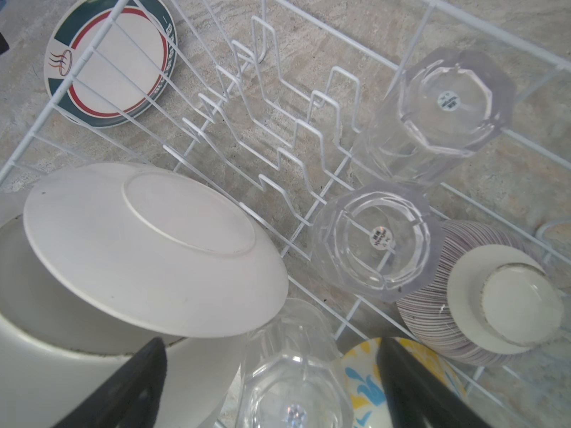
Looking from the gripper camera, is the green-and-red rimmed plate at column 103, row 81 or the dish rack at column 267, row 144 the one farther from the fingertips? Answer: The green-and-red rimmed plate.
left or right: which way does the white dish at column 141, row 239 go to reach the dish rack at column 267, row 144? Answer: Right.
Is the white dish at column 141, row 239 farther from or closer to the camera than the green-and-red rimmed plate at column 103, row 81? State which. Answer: Closer.
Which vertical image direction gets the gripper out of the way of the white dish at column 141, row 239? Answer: Down.
